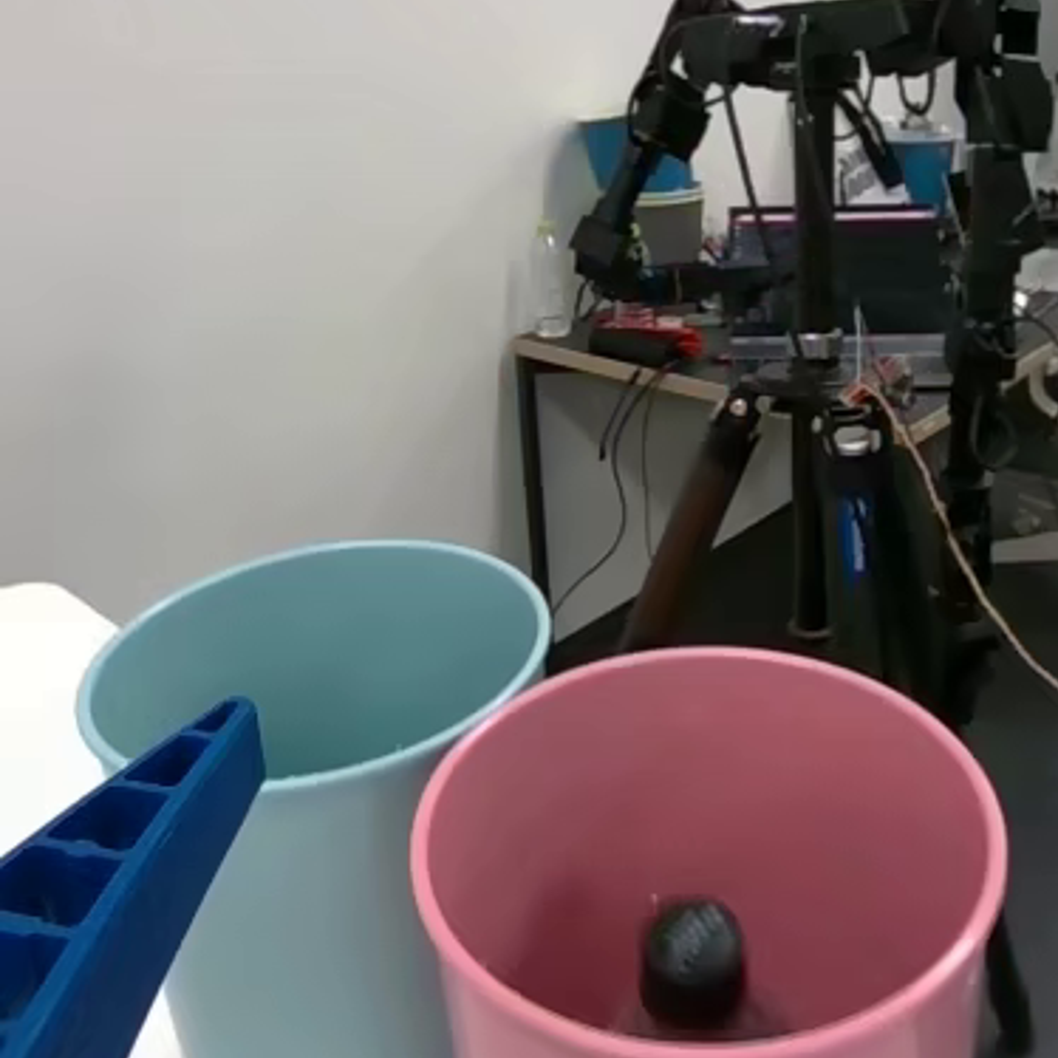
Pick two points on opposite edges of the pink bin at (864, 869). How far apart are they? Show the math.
True size ≈ 13.1 cm
Edges: (445, 975), (980, 975)
Size in the image = 980 − 445 = 535 px
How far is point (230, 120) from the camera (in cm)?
154.7
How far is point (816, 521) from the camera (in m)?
0.917
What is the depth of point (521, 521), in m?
2.128
